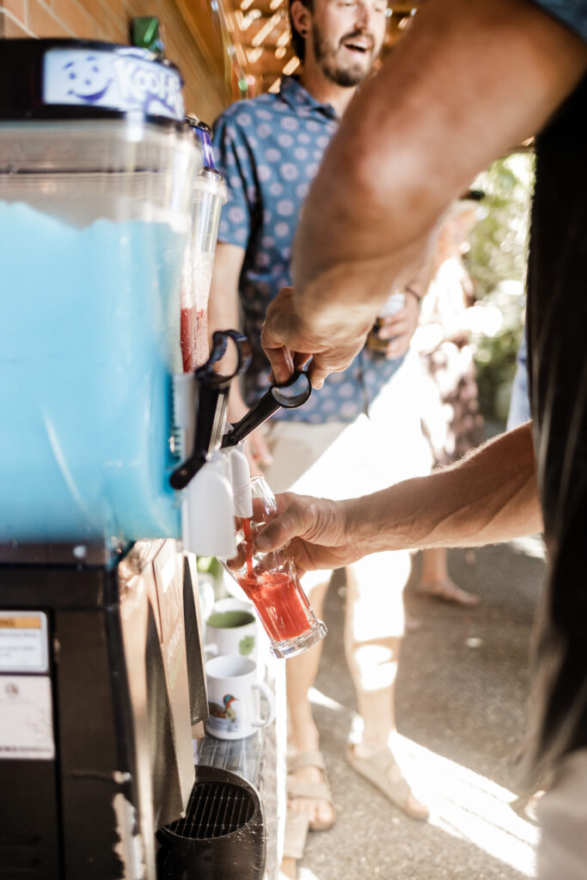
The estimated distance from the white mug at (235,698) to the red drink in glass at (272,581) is 0.221 m.
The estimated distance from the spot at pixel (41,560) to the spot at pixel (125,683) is 0.104 m.
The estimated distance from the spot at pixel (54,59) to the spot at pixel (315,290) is 0.234 m.
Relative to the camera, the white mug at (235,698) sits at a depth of 1.139 m.
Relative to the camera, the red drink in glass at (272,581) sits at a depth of 0.974 m.
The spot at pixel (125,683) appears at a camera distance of 0.773 m.
